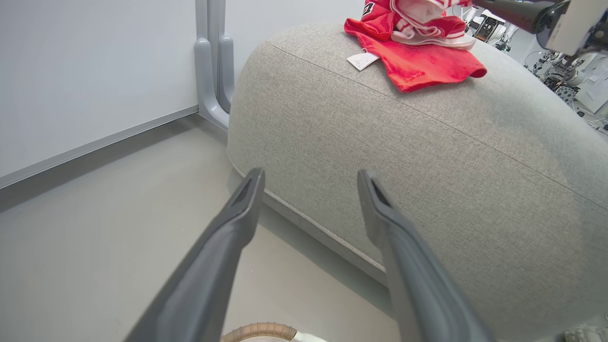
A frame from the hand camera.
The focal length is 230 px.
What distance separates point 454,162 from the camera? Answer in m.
About 0.231 metres.
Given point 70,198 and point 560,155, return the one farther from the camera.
point 70,198
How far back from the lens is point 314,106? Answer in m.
The depth is 0.275 metres.
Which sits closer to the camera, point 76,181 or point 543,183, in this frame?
Point 543,183 sits closer.
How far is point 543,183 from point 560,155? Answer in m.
0.042 metres or so.
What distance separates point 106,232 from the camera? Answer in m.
0.374 metres.
